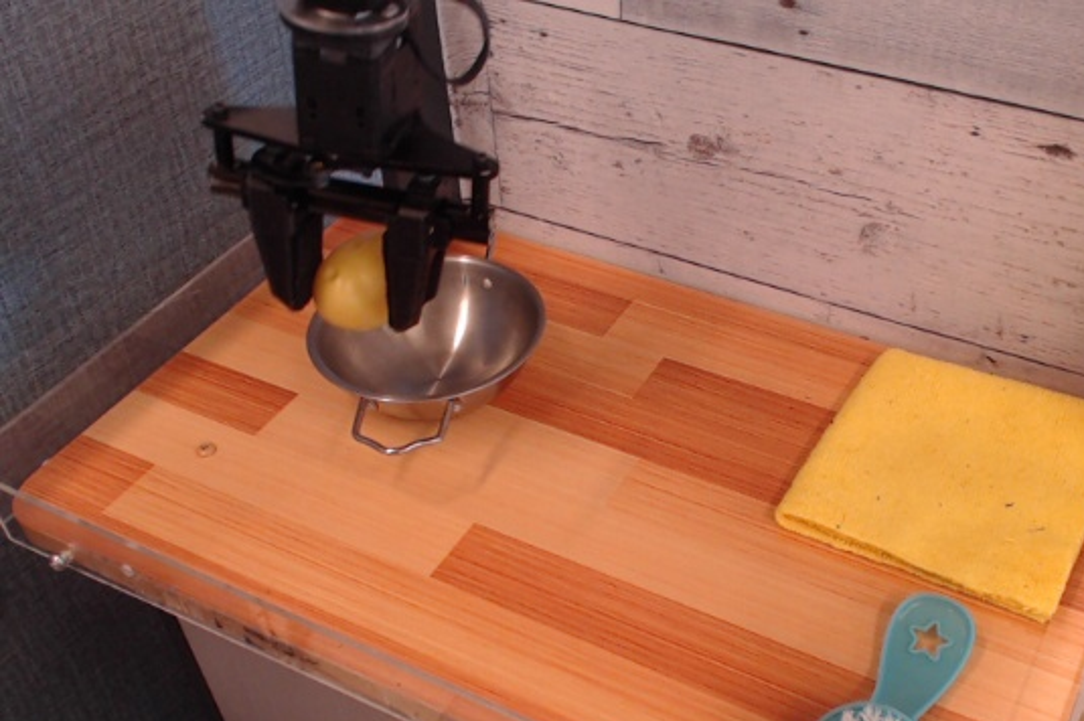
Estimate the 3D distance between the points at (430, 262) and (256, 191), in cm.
6.3
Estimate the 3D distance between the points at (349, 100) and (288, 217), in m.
0.053
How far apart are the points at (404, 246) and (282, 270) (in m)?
0.049
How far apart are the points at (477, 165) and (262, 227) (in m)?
0.080
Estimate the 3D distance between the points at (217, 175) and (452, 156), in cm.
8.5
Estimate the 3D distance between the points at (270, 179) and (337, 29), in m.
0.067
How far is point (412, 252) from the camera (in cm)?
42.4
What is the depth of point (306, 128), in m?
0.405
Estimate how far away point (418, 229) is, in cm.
41.8
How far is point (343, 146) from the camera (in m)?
0.407
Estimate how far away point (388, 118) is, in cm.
40.8
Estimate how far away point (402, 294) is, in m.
0.437
